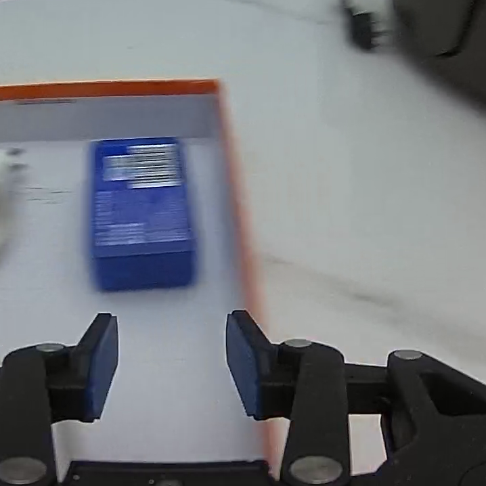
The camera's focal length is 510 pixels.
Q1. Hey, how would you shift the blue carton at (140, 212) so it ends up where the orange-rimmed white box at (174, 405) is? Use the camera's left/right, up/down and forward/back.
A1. Right: 1.8 cm, then down: 9.2 cm, then back: 3.6 cm.

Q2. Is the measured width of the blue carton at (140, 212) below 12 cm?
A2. Yes.

